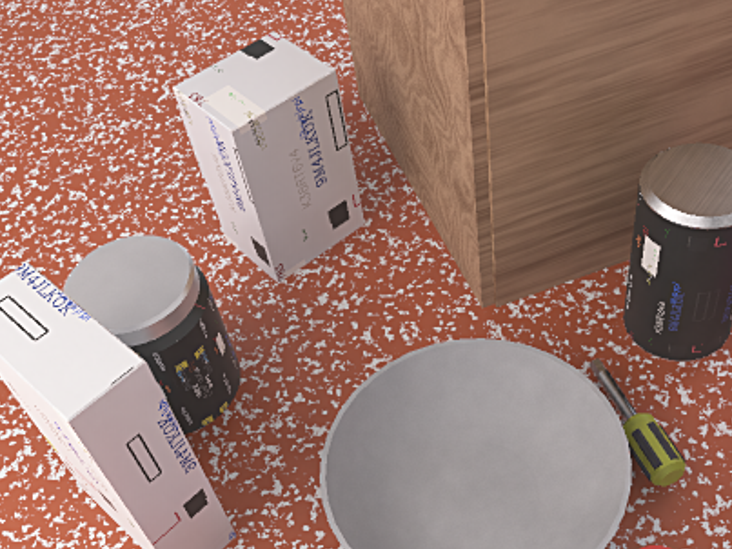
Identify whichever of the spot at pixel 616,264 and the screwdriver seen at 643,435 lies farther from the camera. the spot at pixel 616,264
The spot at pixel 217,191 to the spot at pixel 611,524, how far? 33.8 cm
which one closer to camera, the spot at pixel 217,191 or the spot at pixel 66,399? the spot at pixel 66,399
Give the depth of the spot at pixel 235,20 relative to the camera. 87.6 cm
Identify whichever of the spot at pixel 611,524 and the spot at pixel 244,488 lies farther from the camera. the spot at pixel 244,488
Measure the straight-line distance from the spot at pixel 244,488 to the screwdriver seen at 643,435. 22.9 cm
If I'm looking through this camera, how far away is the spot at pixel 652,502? 50.0 cm
